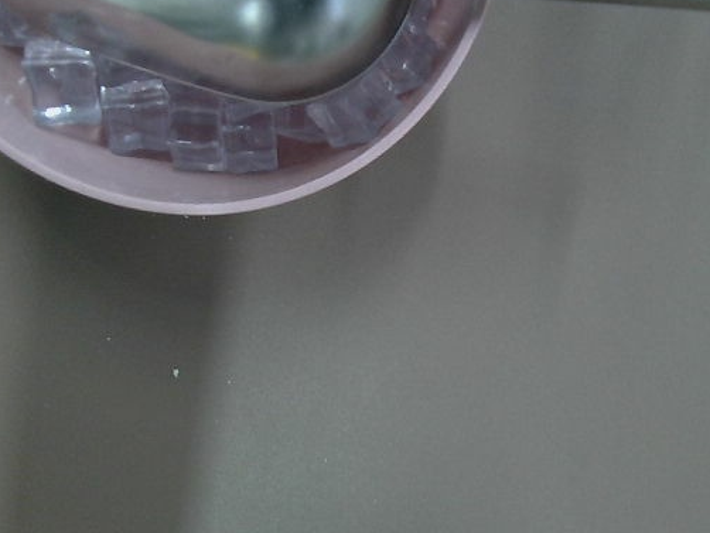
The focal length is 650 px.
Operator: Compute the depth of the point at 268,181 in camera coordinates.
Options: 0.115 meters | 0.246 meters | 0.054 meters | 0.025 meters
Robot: 0.246 meters
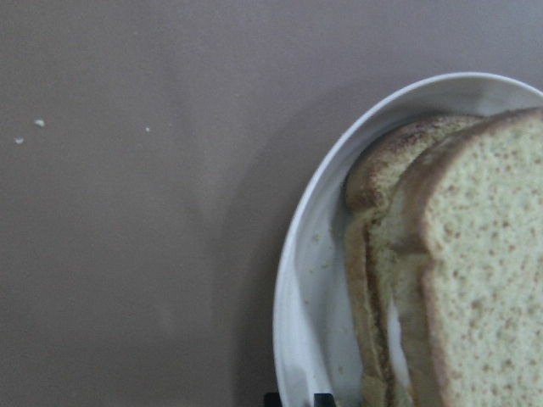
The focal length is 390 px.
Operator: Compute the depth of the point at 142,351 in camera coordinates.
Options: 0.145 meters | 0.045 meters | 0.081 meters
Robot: 0.145 meters
